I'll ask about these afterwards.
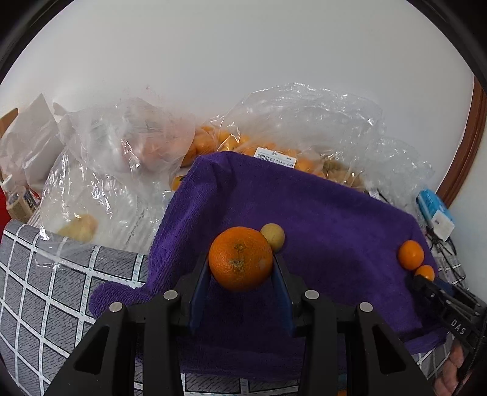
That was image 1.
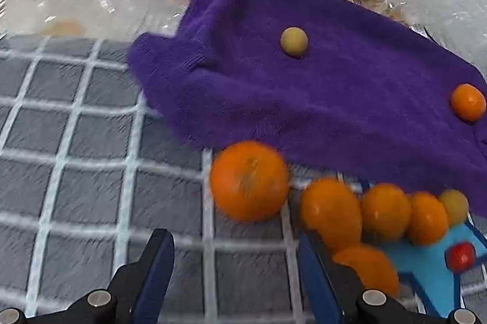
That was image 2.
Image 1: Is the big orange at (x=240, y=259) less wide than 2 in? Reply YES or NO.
YES
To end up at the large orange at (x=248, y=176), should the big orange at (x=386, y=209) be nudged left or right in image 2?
Left
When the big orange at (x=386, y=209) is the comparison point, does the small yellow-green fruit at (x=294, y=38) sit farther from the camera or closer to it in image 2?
Farther
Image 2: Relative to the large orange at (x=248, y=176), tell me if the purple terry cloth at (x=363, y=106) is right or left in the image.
Right
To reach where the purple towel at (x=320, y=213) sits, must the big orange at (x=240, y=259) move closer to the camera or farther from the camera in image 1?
Farther
